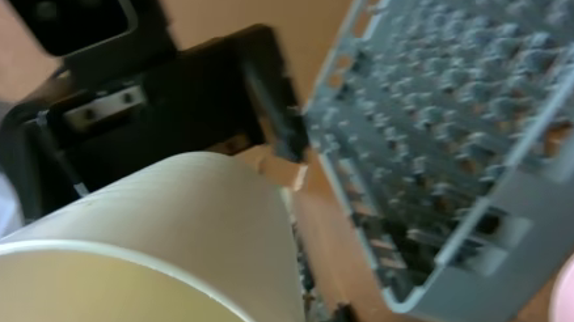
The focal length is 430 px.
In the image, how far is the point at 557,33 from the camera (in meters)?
0.407

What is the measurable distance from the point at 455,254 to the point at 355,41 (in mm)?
482

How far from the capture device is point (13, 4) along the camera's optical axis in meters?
0.173

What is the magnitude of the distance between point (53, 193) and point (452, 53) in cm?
51.4

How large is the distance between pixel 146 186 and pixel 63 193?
12.7cm

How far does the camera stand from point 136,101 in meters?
0.205

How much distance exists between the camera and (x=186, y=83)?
0.674 ft

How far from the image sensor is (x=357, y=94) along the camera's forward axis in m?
0.735

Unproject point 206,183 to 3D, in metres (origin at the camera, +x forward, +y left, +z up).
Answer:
(0.098, 0.018, -0.005)

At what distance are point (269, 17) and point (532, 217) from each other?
579 mm

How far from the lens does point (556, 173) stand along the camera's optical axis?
30.9 cm

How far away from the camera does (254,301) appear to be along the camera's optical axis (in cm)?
6.8

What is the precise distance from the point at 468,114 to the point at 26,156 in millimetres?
453

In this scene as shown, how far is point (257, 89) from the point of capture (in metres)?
0.181

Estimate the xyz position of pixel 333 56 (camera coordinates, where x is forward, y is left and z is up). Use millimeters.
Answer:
(732, -80, 176)

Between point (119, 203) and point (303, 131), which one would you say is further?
point (303, 131)

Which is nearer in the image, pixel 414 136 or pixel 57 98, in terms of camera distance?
pixel 57 98

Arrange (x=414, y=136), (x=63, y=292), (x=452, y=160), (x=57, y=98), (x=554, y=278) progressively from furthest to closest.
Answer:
(x=414, y=136) > (x=452, y=160) > (x=554, y=278) > (x=57, y=98) > (x=63, y=292)

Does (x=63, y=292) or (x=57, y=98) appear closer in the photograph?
(x=63, y=292)

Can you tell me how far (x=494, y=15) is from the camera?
50.1cm

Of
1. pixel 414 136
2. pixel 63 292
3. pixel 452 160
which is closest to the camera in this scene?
pixel 63 292

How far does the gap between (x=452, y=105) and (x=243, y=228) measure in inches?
19.43

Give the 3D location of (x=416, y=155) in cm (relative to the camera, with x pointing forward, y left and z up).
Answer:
(55.7, -17.1, 0.7)
